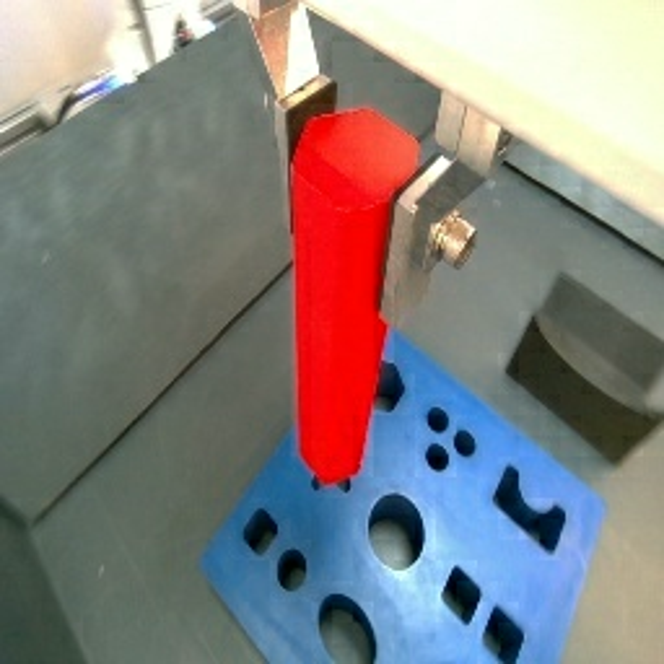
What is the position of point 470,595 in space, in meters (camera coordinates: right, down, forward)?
(0.111, 0.149, 0.306)

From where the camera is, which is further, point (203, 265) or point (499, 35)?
point (203, 265)

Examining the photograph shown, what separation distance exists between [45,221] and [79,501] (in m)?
0.195

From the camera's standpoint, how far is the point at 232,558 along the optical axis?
0.309m

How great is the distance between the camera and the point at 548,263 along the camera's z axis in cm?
50.0

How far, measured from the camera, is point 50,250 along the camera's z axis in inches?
13.68

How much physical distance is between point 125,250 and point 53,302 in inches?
2.79

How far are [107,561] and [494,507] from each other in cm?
33.2

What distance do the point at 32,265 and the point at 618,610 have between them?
533mm

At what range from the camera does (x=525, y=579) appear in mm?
297

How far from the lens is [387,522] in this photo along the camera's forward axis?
36.2 centimetres

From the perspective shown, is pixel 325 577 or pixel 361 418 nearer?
pixel 361 418

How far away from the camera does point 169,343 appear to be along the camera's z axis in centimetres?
42.5

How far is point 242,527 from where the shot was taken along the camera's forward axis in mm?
319

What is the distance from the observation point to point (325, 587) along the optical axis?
298mm

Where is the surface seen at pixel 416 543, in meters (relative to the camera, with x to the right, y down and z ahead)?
(0.078, 0.132, 0.341)

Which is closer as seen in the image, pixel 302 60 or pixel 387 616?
pixel 302 60

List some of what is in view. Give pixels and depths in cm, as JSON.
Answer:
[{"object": "blue block", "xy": [494, 558], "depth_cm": 30.4}]
